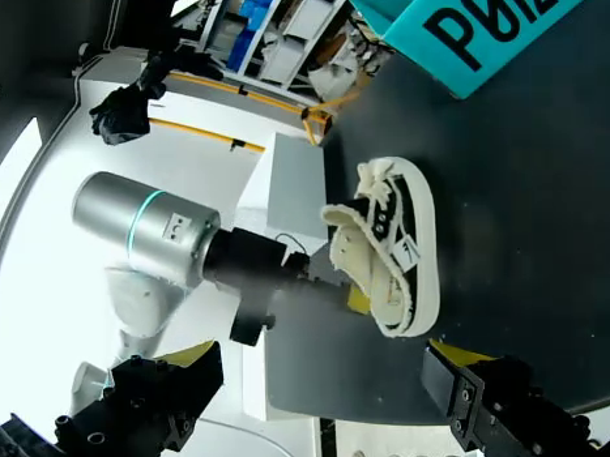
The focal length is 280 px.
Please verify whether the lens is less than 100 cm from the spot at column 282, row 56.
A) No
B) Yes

A

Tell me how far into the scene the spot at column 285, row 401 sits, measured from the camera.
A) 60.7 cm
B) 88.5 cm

A

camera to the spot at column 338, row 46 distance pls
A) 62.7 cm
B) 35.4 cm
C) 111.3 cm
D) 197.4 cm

D

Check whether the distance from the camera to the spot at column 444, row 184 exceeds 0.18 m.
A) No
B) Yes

B

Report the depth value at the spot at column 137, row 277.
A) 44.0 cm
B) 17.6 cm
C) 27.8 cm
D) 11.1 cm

C

